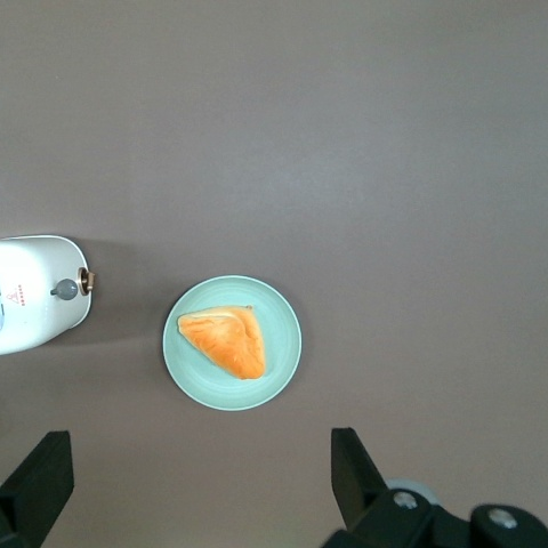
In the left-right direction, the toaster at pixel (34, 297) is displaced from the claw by 211 millimeters to the left.
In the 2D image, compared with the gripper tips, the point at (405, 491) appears lower.
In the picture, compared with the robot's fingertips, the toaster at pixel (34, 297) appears higher.
